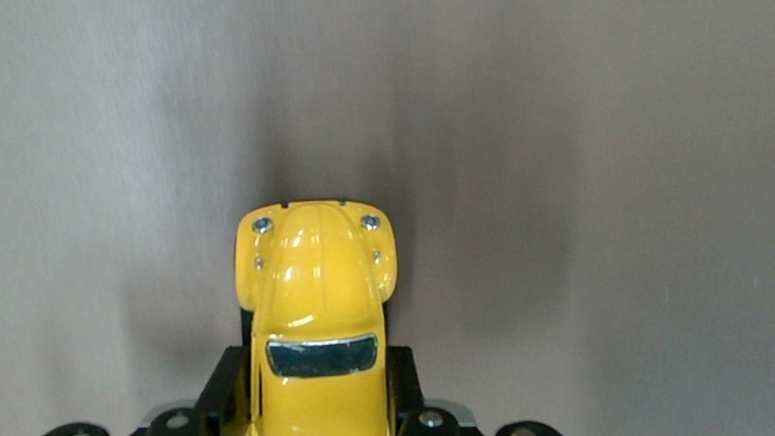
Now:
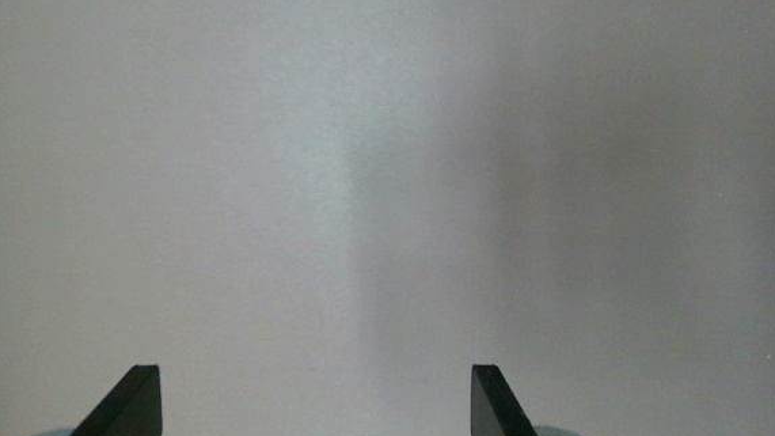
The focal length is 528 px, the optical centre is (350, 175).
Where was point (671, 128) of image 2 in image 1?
[594, 185]
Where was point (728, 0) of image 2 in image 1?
out of view
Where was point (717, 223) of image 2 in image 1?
[659, 339]
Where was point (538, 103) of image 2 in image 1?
[371, 142]
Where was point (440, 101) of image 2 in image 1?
[179, 136]
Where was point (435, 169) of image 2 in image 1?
[174, 273]
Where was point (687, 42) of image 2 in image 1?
[619, 36]
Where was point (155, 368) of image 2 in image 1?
on the gripper
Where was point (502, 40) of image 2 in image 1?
[301, 15]
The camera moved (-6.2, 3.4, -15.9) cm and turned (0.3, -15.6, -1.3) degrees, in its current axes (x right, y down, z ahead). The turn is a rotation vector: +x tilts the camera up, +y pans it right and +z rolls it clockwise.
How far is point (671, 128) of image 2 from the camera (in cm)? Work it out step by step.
Match in image 1: (594, 185)
Lens distortion: small
Without the rotation = (594, 185) rotated by (-0.3, 15.6, 1.3) degrees = (799, 198)
Parallax in x = 799 - 671 = 128 px
Pixels from centre = 799 - 350 = 449 px
Depth = (focal length × move right - pixels from centre × move ahead) / parallax = (528 × (-6.2) - 449 × (-15.9)) / 128 = (-3273.6 - (-7139.1)) / 128 = 3865.5 / 128 = 30.2 cm
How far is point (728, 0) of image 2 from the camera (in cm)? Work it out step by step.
Match in image 1: out of view, so can't triangulate
Estimated depth ≈ 29.6 cm
